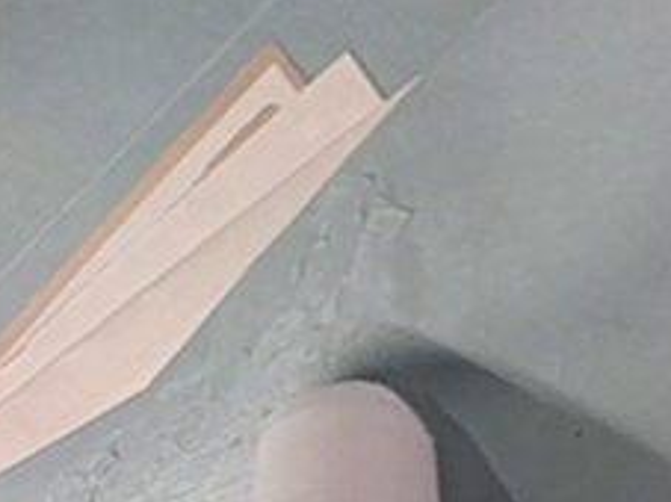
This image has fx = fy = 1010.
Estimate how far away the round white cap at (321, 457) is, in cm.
10.8
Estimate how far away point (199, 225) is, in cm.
13.0
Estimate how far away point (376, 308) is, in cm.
12.1
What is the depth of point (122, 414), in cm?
13.9
